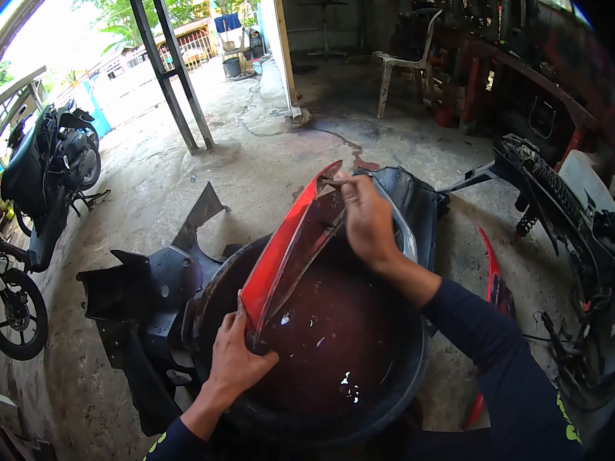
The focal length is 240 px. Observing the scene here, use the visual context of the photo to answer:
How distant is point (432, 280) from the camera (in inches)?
10.86

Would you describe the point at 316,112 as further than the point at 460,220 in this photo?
Yes

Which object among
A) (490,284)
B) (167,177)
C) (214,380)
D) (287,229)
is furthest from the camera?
(167,177)

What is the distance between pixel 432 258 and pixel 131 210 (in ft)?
4.987

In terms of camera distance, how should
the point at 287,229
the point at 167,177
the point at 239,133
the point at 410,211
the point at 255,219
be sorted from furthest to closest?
1. the point at 239,133
2. the point at 167,177
3. the point at 255,219
4. the point at 410,211
5. the point at 287,229

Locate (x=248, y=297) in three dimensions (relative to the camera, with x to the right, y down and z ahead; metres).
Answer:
(-0.089, 0.103, 0.343)

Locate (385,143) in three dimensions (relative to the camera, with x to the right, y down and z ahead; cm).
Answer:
(44.7, -49.5, 122.7)

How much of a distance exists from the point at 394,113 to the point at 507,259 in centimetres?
126.1

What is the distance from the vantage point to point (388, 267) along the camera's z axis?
29.6 cm

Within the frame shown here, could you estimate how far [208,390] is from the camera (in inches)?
10.00

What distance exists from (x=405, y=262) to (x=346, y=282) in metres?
0.296

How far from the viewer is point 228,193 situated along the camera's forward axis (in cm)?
103.9

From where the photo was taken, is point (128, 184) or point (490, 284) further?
point (128, 184)

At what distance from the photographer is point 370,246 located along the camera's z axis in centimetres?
29.6

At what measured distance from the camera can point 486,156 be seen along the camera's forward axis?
1103 mm

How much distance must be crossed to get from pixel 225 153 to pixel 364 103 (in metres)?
1.061

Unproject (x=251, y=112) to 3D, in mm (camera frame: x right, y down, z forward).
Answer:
(-441, -956, 1706)

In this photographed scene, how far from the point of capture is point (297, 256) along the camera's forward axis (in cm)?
47.1

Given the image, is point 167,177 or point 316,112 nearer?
point 167,177

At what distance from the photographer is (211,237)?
89.2 centimetres

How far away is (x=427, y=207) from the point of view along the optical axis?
77.6cm

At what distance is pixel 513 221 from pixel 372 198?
1055mm

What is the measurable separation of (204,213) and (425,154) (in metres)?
1.146
